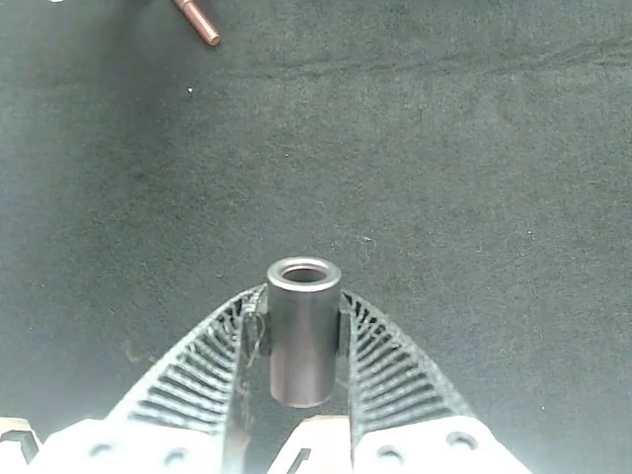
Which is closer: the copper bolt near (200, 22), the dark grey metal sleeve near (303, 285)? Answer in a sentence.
Of the copper bolt near (200, 22) and the dark grey metal sleeve near (303, 285), the camera is closer to the dark grey metal sleeve.

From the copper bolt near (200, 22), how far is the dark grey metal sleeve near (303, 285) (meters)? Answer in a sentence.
The copper bolt near (200, 22) and the dark grey metal sleeve near (303, 285) are 0.253 m apart.

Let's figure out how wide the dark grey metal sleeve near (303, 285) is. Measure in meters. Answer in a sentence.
Measured across, the dark grey metal sleeve near (303, 285) comes to 0.019 m.

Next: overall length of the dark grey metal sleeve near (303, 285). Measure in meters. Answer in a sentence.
Tip to tip, the dark grey metal sleeve near (303, 285) measures about 0.043 m.

